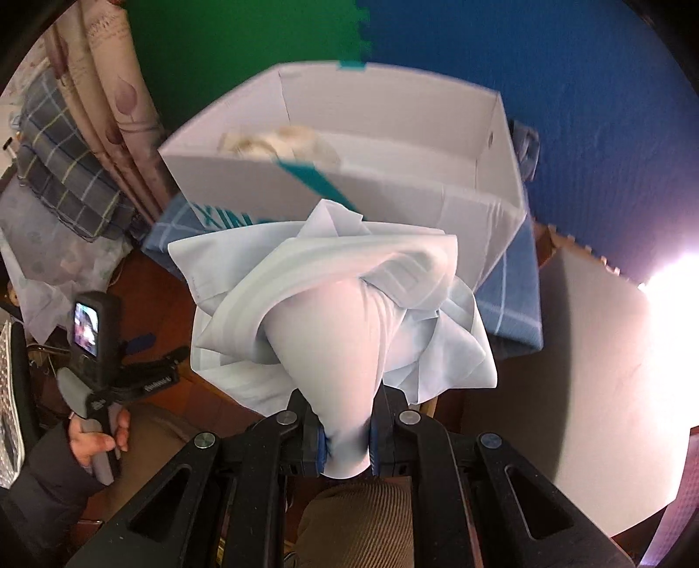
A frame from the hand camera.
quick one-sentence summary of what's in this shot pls A black gripper holds a bunched white cloth in front of an open white box, with a hand holding a device with a small screen at the left.
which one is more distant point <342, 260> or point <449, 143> Point <449, 143>
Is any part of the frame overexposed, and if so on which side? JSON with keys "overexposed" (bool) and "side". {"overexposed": true, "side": "right"}
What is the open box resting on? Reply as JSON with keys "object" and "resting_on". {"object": "open white box", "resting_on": "blue checked cloth"}
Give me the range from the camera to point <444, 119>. 0.277 m
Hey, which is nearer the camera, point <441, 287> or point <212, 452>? Point <212, 452>
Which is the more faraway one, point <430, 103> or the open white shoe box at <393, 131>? The open white shoe box at <393, 131>
